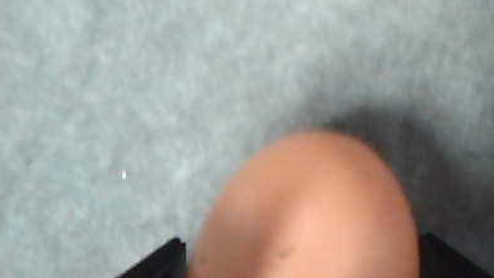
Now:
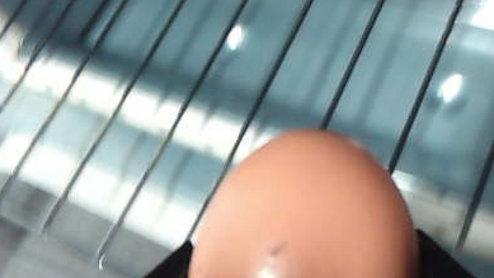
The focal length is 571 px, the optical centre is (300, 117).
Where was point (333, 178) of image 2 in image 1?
moved
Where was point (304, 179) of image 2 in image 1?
moved
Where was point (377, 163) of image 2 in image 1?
moved
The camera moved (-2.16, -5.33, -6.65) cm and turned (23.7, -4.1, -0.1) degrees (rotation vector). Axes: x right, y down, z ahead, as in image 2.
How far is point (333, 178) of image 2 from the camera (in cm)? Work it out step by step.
In image 1: it moved, so can't triangulate
Depth ~ 10.0 cm
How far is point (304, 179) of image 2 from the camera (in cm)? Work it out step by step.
In image 1: it moved, so can't triangulate
Depth ~ 10.0 cm
